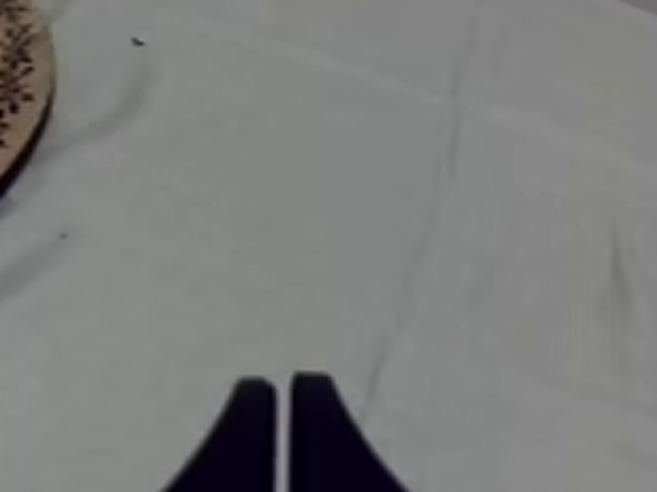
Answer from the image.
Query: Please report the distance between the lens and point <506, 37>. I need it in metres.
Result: 0.508
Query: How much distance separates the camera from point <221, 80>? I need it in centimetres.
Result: 41.3
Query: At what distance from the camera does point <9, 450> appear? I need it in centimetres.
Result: 26.1
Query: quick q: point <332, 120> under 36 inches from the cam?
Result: Yes
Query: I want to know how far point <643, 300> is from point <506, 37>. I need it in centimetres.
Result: 20.8
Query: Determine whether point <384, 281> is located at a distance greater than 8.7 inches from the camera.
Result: Yes
